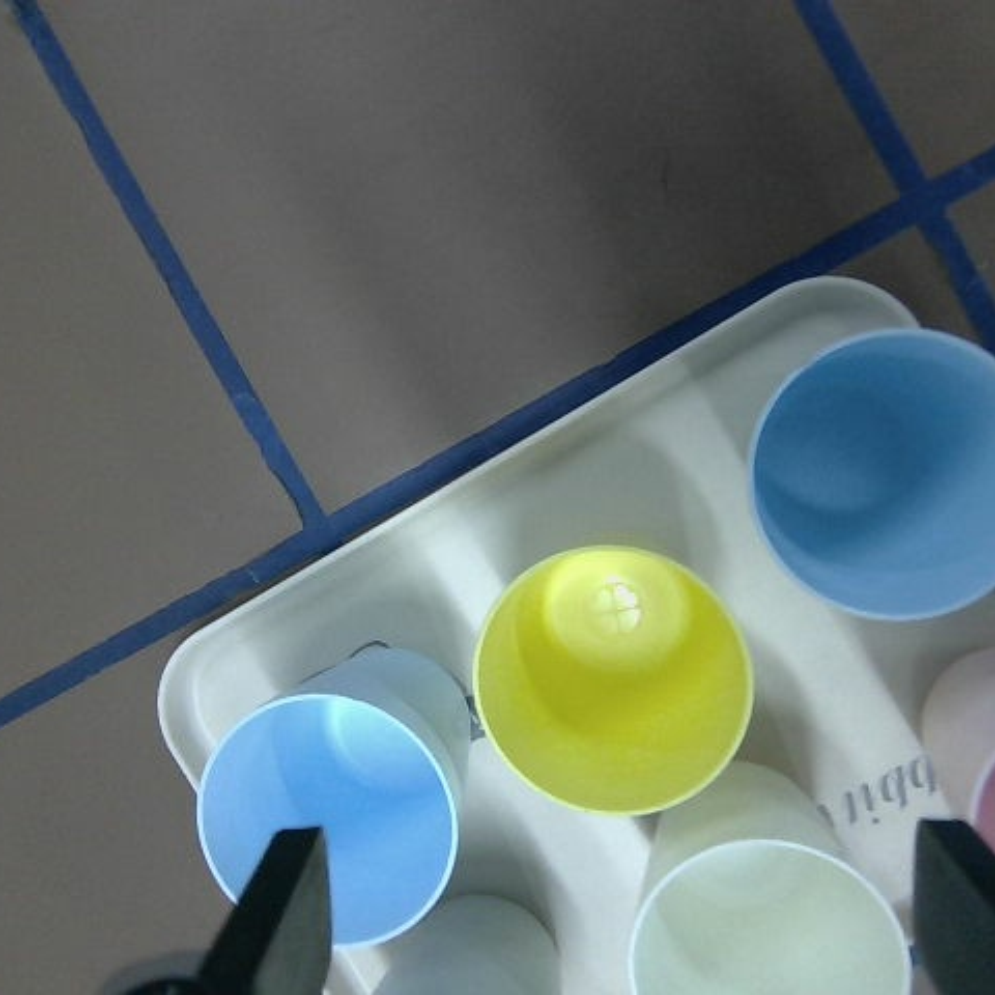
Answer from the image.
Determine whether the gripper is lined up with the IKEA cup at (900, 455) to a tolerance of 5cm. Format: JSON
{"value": false}

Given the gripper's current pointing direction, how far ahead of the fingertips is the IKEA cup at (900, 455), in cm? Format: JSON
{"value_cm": 16.3}

